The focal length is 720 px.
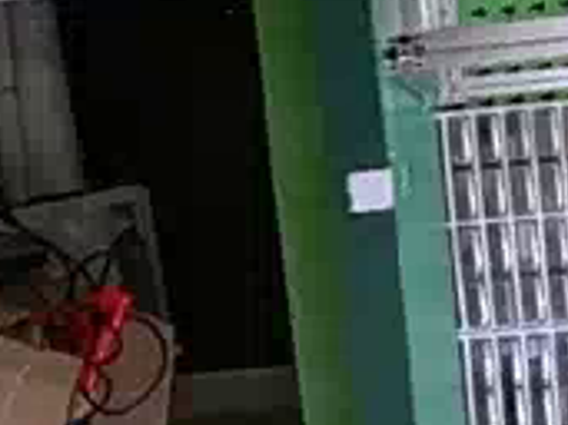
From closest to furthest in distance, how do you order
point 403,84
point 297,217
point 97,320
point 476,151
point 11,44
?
1. point 403,84
2. point 297,217
3. point 97,320
4. point 476,151
5. point 11,44

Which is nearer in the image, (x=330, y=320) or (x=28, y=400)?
(x=330, y=320)

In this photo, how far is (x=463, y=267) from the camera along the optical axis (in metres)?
1.043

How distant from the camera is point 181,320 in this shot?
138.3 cm

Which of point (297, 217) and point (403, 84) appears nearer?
point (403, 84)

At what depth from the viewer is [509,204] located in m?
1.014

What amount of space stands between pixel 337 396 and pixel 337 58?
250mm

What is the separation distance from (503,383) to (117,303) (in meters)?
0.560

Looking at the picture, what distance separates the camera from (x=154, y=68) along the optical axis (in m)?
1.336

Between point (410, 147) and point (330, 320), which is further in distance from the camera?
point (330, 320)

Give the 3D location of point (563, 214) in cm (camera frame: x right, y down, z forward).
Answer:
(40.6, 0.3, 99.6)

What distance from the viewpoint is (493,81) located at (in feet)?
2.365

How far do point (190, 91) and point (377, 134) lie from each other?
102.7 cm

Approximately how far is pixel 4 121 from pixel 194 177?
0.313m

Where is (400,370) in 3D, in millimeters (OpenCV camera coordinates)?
(57, 76, 345)

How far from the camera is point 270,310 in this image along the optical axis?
1.341m

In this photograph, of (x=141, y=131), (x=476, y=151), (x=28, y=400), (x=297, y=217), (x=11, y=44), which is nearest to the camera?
(x=297, y=217)

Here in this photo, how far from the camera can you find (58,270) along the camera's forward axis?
37.75 inches

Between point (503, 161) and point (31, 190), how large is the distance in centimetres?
76.9

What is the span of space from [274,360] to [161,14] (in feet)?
2.148

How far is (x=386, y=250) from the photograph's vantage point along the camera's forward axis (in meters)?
0.340

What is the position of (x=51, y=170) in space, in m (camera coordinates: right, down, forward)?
(-0.380, -0.071, 1.287)

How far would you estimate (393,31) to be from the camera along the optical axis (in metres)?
0.371
